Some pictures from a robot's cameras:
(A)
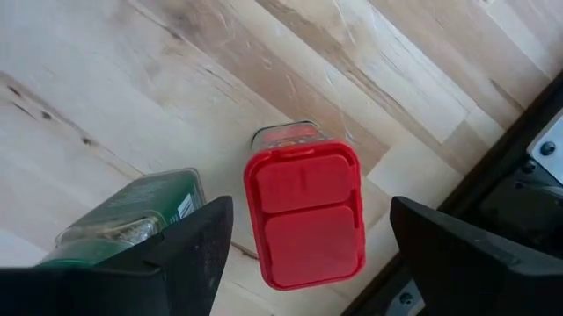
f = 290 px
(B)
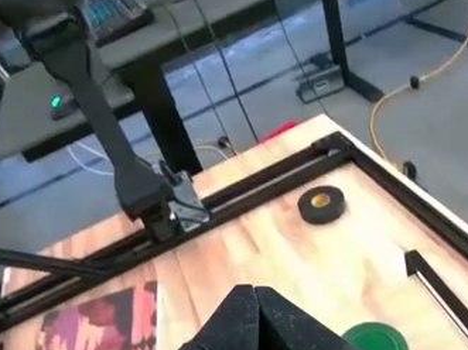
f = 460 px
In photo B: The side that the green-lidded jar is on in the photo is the right.
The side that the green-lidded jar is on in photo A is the left.
